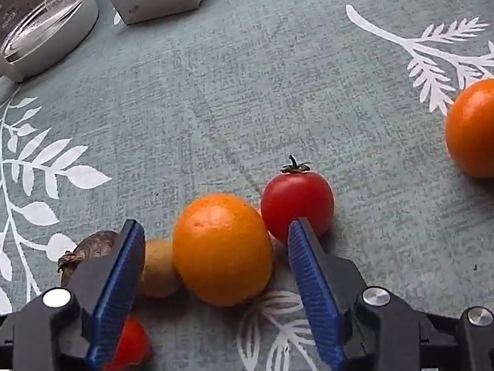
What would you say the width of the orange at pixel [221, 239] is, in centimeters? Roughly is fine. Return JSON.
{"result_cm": 4}
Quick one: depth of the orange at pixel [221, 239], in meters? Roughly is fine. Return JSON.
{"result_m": 0.12}
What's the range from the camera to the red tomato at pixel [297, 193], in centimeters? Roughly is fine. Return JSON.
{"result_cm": 13}
